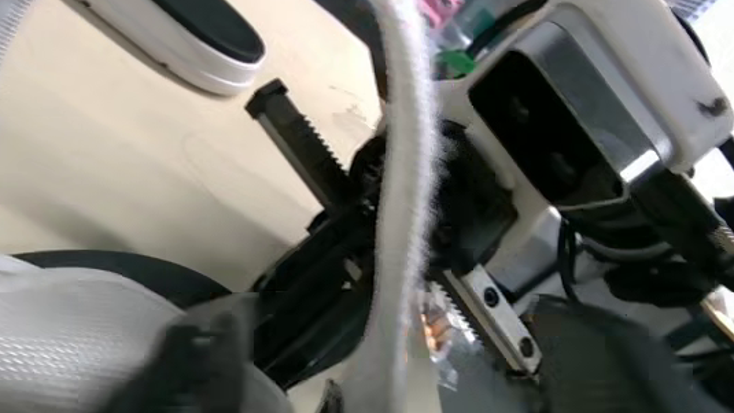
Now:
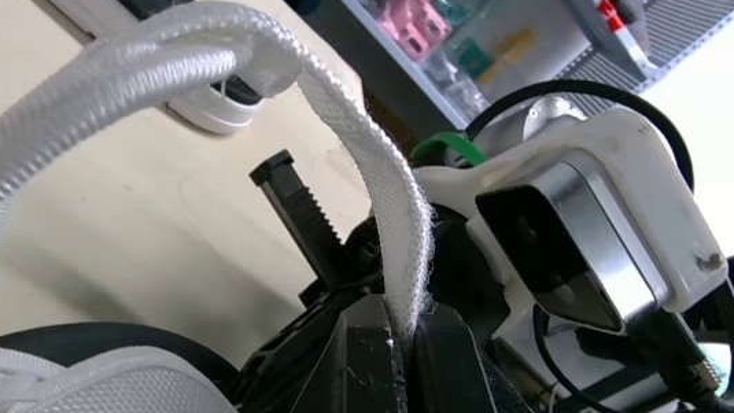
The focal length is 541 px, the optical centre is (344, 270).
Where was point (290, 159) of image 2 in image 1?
[283, 88]
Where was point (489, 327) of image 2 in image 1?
[491, 233]
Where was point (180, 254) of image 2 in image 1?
[183, 204]
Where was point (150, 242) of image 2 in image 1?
[152, 192]
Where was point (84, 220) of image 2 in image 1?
[84, 170]
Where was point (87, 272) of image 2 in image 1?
[88, 217]
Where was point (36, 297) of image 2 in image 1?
[37, 237]
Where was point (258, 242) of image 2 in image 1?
[264, 195]
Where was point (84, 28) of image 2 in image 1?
out of view
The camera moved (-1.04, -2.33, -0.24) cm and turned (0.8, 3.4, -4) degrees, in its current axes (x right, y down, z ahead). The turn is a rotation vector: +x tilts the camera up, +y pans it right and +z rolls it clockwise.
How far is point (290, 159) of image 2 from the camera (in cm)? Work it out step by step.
In image 1: (283, 88)
Lens distortion: small
With the camera's turn undone = (283, 88) rotated by (-0.8, -3.4, 4) degrees = (263, 90)
Shift in y = 90 - 159 = -69 px
Pixels from centre = 90 - 270 = -180 px
Depth = (focal length * move down - pixels from centre * move ahead) / shift = (541 * (-2.33) - (-180) * (-0.24)) / (-69) = (-1260.53 - 43.2) / (-69) = -1303.73 / (-69) = 18.9 cm
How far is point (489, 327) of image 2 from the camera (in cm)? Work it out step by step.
In image 1: (491, 233)
Lens distortion: small
With the camera's turn undone = (491, 233) rotated by (-0.8, -3.4, 4) degrees = (459, 250)
Shift in y = 250 - 327 = -77 px
Pixels from centre = 250 - 270 = -20 px
Depth = (focal length * move down - pixels from centre * move ahead) / shift = (541 * (-2.33) - (-20) * (-0.24)) / (-77) = (-1260.53 - 4.8) / (-77) = -1265.33 / (-77) = 16.4 cm
